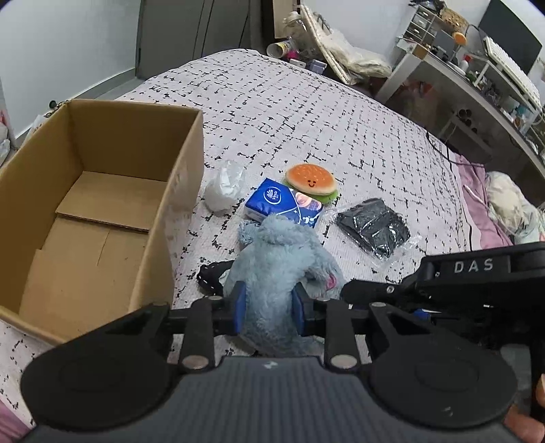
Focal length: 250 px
the white plastic bag at (223, 189) size along longest axis (centimetres) = 6
farthest of the open cardboard box at (102, 204) and the burger plush at (312, 179) = burger plush
further back: the patterned bedspread at (306, 112) or the blue tissue pack at (282, 202) = patterned bedspread
the white plastic bag at (223, 189) span across (centimetres) = 3
the fluffy blue-grey plush toy at (276, 269) camera range (centimetres) = 15
